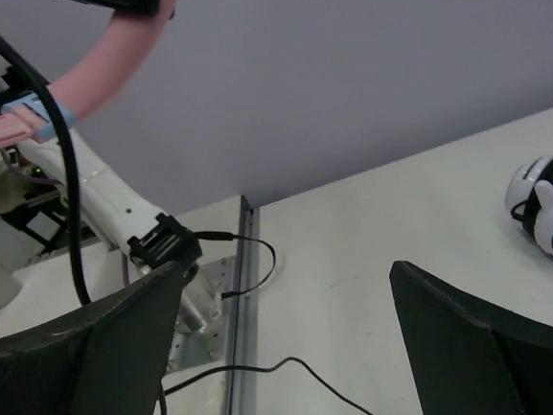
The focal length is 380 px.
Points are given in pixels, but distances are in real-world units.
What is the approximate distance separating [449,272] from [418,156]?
0.951ft

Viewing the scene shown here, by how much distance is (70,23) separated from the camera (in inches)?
24.02

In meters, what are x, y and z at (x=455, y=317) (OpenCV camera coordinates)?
(0.043, 0.027, 0.089)

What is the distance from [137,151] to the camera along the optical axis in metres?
0.745

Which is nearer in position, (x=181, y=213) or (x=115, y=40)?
(x=115, y=40)

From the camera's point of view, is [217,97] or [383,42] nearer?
[383,42]

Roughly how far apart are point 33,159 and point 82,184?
72 mm

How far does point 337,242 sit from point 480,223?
8.14 inches

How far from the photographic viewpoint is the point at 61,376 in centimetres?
7.1

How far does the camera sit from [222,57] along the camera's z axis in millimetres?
650

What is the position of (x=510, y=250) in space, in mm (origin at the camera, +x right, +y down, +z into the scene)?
(295, 54, 460)

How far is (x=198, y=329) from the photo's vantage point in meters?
0.541

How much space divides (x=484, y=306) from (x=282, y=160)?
0.678m

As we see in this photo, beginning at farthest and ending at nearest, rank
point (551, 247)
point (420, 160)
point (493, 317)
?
point (420, 160)
point (551, 247)
point (493, 317)

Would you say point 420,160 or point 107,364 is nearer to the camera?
point 107,364

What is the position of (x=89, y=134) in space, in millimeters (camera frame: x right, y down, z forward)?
(-355, -138, 725)

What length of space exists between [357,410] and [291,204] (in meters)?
0.408

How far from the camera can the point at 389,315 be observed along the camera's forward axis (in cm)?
45.5

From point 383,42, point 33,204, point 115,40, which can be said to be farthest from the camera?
point 33,204

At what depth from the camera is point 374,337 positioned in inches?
17.29

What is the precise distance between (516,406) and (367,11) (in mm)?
661

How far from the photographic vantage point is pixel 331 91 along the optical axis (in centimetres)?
68.2

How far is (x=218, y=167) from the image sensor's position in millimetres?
766
